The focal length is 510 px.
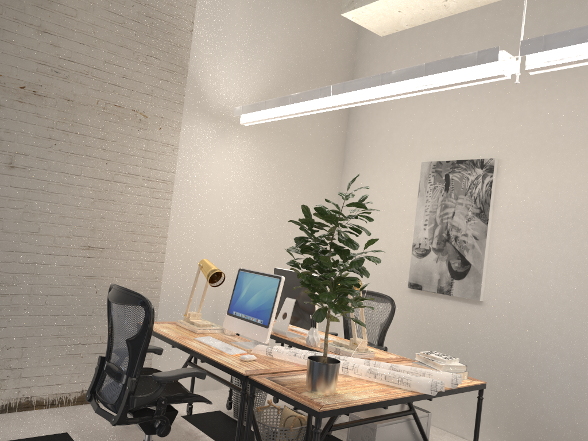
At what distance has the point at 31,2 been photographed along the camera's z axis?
3.57 meters

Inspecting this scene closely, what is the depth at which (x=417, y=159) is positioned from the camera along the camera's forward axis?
4858mm

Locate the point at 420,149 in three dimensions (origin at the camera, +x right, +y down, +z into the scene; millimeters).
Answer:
(1205, -750, 4847)

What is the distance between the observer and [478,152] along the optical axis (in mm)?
4380

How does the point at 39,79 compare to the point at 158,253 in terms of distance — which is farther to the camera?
the point at 158,253

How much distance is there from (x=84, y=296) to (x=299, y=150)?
8.18 feet

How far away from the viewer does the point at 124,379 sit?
262cm

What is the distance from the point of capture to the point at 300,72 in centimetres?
516

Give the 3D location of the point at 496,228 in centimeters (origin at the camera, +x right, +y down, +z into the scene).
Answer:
(166, 0, 418)

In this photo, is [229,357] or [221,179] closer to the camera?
[229,357]

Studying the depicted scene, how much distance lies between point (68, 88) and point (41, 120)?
0.31 metres

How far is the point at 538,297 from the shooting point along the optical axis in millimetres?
3863

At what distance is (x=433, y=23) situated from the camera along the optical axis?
4892mm

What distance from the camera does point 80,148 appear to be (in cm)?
383

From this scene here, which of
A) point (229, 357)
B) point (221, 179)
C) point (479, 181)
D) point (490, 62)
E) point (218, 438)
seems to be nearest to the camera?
point (490, 62)

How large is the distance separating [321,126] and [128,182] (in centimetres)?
219

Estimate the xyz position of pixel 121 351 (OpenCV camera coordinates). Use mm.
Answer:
(-922, 659, 2720)

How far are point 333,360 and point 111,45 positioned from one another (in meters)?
2.98

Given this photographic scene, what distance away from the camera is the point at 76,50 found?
12.4 ft

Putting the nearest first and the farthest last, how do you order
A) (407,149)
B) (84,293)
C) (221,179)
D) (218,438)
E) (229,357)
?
(229,357), (218,438), (84,293), (221,179), (407,149)

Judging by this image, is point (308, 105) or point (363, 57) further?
point (363, 57)

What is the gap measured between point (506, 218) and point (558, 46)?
80.7 inches

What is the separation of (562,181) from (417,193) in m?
1.31
